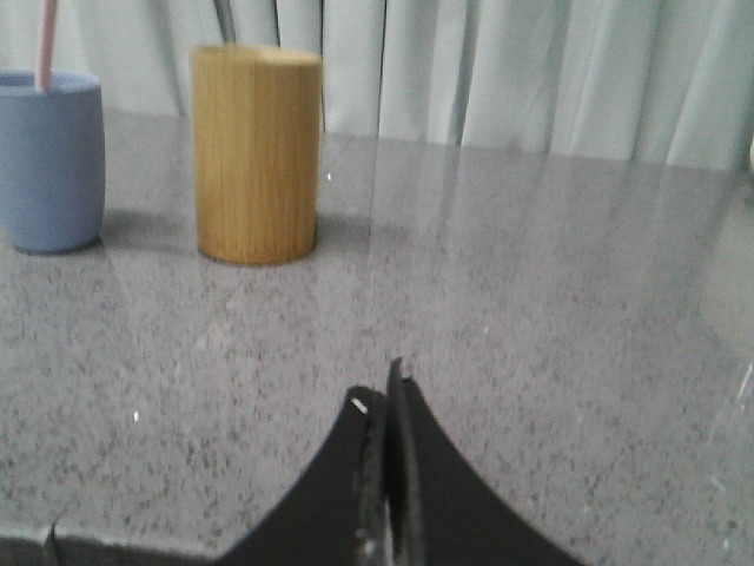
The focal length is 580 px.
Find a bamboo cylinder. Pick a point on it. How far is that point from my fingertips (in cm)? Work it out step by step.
Where the fingertips would meet: at (388, 428), depth ≈ 11.7 cm
Bamboo cylinder: at (257, 94), depth ≈ 33.2 cm
Forward = object depth − fingertip depth = 33.2 − 11.7 = 21.5 cm
Right of the fingertips ≈ -6.9 cm
Down from the fingertips ≈ -13.1 cm
Straight-line distance = √(forward² + right² + down²) = √(21.5² + (-6.9)² + (-13.1)²) = 26.1 cm
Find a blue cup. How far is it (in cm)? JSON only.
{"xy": [51, 130], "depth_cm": 33.5}
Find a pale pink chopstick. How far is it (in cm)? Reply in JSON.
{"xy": [43, 77], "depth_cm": 32.3}
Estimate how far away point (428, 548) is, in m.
0.063
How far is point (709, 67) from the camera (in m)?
0.660
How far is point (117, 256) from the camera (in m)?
0.379
